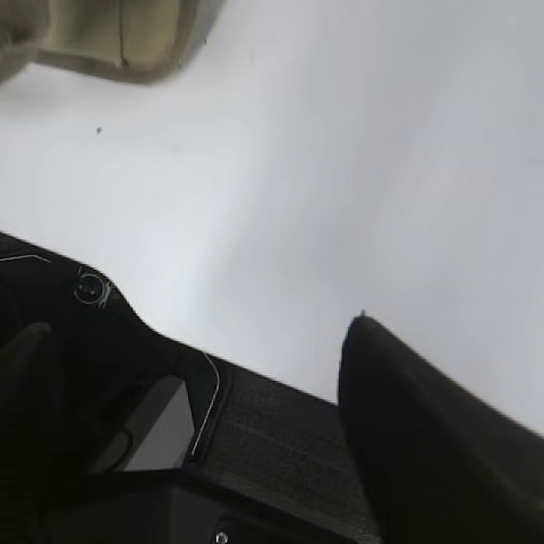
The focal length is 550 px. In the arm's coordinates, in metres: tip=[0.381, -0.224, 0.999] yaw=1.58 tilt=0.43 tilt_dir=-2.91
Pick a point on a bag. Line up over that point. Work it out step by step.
Bag: pixel (127, 40)
Where the gripper would land: (232, 289)
Offset right in the image ≈ -0.060 m
Offset up in the image ≈ 0.149 m
Image right, in the arm's axes = (cos(yaw), sin(yaw)) = (cos(1.58), sin(1.58)) = (-0.009, 1.000)
Image up, in the arm's axes = (-sin(yaw), cos(yaw)) = (-1.000, -0.009)
Move = offset right × image right + offset up × image up = -0.060 × (-0.009, 1.000) + 0.149 × (-1.000, -0.009) = (-0.148, -0.061) m
New position = tip + move = (0.381, -0.224) + (-0.148, -0.061) = (0.233, -0.285) m
Distance to move = √((-0.148)² + (-0.061)²) = 0.160 m
Already lined up (within 0.02 m)? 0.160 ≥ 0.02, so no
